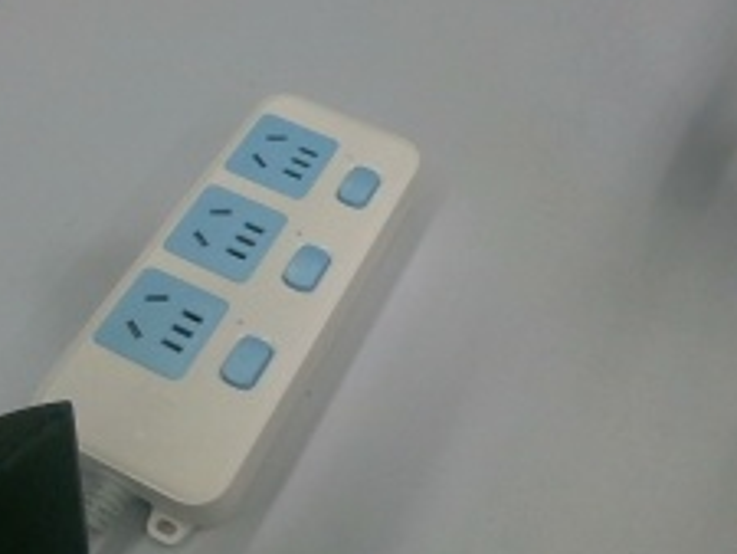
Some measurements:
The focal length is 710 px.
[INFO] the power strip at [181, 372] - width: 8.1 centimetres.
